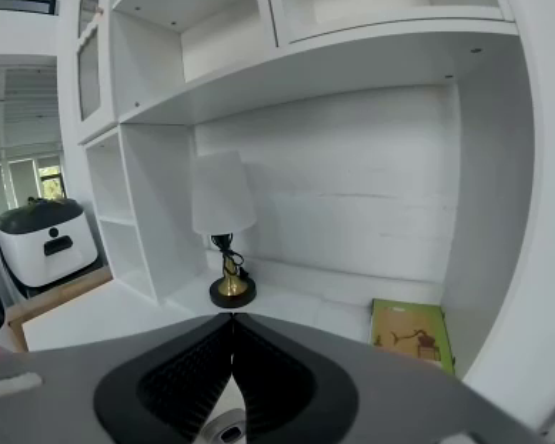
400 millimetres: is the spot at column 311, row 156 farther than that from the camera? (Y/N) Y
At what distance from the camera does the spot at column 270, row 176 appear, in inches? 22.2 inches from the camera.
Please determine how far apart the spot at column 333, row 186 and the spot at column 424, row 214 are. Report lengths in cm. I get 21.3 centimetres.
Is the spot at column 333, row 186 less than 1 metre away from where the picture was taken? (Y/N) Y
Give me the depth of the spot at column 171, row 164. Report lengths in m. 0.550 metres.
